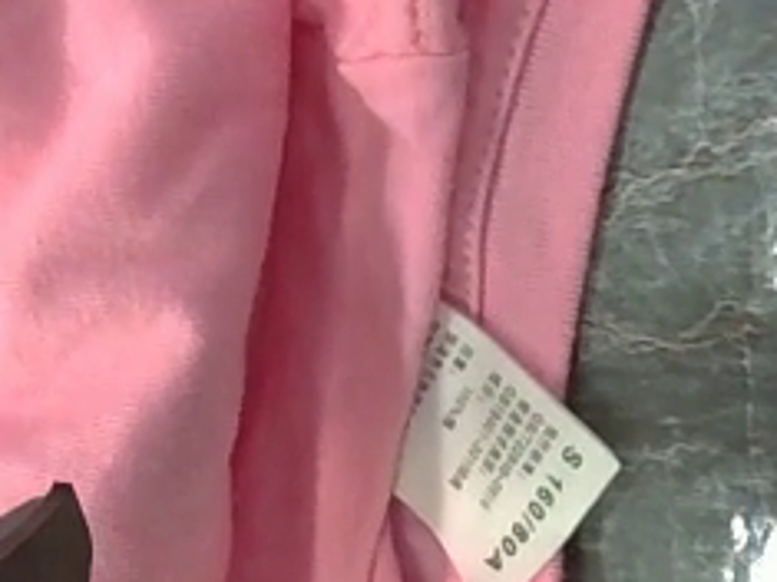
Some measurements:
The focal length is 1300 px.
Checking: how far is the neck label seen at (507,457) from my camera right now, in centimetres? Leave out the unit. 17.4
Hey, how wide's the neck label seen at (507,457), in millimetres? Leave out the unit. 29
